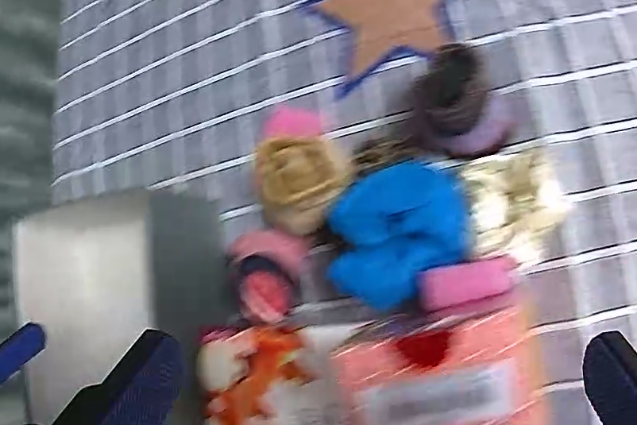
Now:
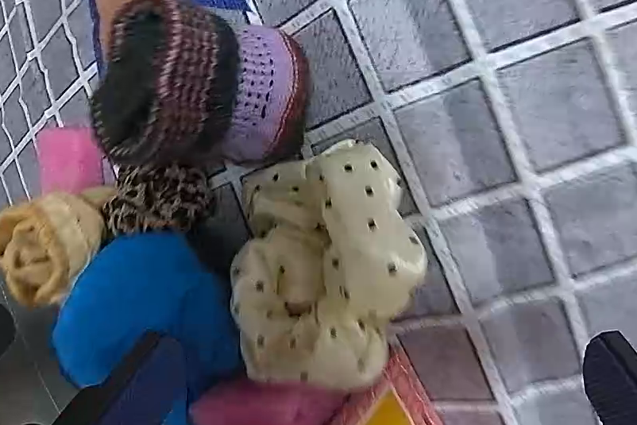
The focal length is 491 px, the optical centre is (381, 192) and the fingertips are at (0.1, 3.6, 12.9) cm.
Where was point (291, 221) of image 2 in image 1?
[497, 185]
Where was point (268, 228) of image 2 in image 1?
[479, 187]
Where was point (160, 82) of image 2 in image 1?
[465, 89]
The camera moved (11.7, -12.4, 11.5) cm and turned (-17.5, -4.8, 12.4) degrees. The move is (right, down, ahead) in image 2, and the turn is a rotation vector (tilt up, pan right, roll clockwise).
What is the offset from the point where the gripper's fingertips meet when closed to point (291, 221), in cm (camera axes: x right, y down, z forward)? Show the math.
In image 1: (497, 185)
Lens distortion: small
Without the rotation = (497, 185) rotated by (17.5, 4.8, -12.4) degrees = (528, -4)
Shift in x = 528 - 291 = 237 px
Pixels from centre = 528 - 381 = 147 px
Depth = (focal length * move right - pixels from centre * move ahead) / shift = (491 * 11.7 - 147 * 11.5) / 237 = (5744.7 - 1690.5) / 237 = 4054.2 / 237 = 17.1 cm
Right of the camera = (x - centre x) * depth / focal length = (291 - 381) * 17.1 / 491 = -3.1 cm
Down from the camera = (y - centre y) * depth / focal length = (221 - 192) * 17.1 / 491 = 1.0 cm
Offset = (right, down, depth) - fingertips = (-3.1, 1.0, 17.1) - (0.1, 3.6, 12.9) = (-3.2, -2.6, 4.2) cm
Between the fingers? no
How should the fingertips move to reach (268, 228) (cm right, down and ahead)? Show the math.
In image 1: (479, 187)
Lens distortion: small
Without the rotation = (479, 187) rotated by (17.5, 4.8, -12.4) degrees = (509, 3)
Shift in x = 509 - 268 = 241 px
Pixels from centre = 509 - 381 = 128 px
Depth = (focal length * move right - pixels from centre * move ahead) / shift = (491 * 11.7 - 128 * 11.5) / 241 = (5744.7 - 1472) / 241 = 4272.7 / 241 = 17.7 cm
Right of the camera = (x - centre x) * depth / focal length = (268 - 381) * 17.7 / 491 = -4.1 cm
Down from the camera = (y - centre y) * depth / focal length = (228 - 192) * 17.7 / 491 = 1.3 cm
Offset = (right, down, depth) - fingertips = (-4.1, 1.3, 17.7) - (0.1, 3.6, 12.9) = (-4.2, -2.3, 4.8) cm
Between the fingers? no
